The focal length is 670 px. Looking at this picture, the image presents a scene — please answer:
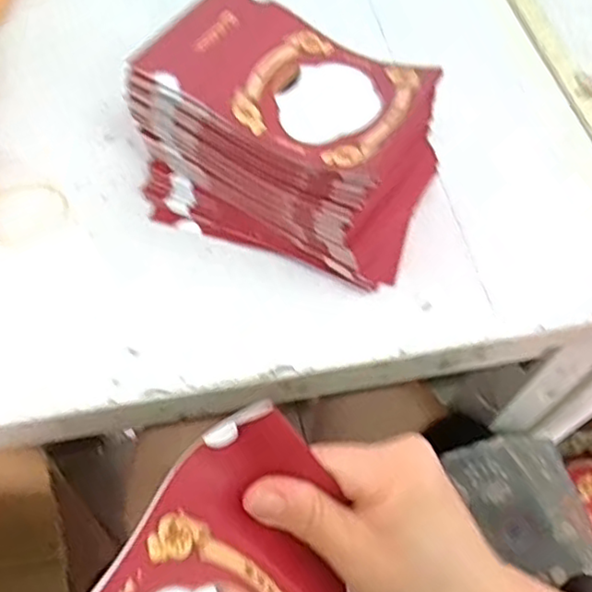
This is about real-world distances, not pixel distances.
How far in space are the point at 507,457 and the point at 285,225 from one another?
272mm

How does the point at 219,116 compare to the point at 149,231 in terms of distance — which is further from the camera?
the point at 149,231

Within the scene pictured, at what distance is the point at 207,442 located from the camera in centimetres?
25.9

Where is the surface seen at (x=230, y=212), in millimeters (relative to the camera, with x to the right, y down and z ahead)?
(-39, -50, 397)

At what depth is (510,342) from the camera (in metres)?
0.381

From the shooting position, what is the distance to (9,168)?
0.413 meters

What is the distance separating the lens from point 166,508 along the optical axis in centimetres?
23.8

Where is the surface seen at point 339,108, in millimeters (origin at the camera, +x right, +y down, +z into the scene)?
(24, -104, 373)

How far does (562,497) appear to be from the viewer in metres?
0.529

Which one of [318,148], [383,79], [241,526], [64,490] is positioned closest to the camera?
[241,526]

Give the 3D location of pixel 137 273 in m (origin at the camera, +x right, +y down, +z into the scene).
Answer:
(-0.091, -0.013, 0.385)

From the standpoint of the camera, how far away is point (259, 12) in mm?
403

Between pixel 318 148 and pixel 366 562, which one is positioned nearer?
pixel 366 562

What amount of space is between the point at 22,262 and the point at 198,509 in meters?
0.205

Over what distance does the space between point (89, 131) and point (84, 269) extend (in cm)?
10.8

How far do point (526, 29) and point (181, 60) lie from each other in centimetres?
29.5

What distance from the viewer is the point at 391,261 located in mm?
389

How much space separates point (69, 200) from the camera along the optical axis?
0.403 m

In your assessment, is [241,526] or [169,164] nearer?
[241,526]

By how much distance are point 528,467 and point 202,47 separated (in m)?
0.386

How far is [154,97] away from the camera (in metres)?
0.369

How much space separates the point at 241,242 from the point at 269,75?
0.315 feet

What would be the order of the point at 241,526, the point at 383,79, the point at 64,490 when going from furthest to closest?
the point at 64,490 → the point at 383,79 → the point at 241,526
